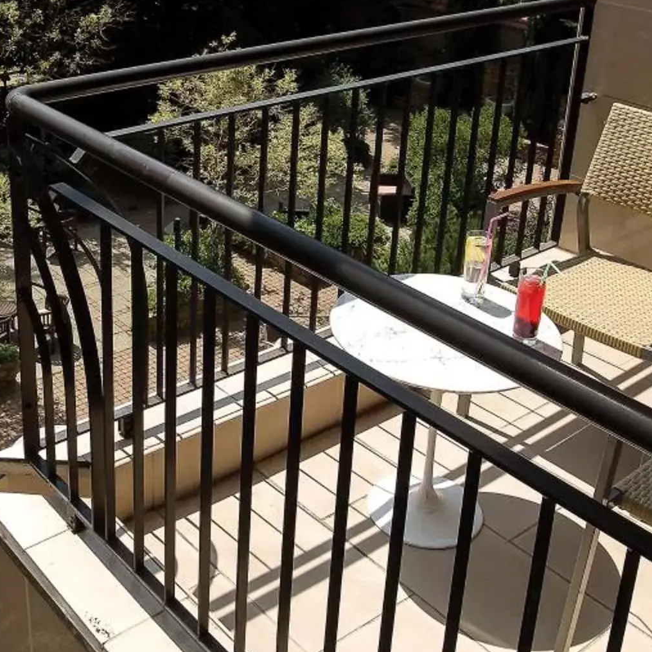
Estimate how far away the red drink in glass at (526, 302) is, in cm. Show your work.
Opposite edges: (534, 272), (523, 340)
Real size ≈ 17.6 cm
Apparent size = sqrt((534 - 523)^2 + (340 - 272)^2) = 69 px
Focal length ≈ 1060 px
Depth = focal length * real size / apparent size = 1060 * 17.6 / 69 = 270.4 cm
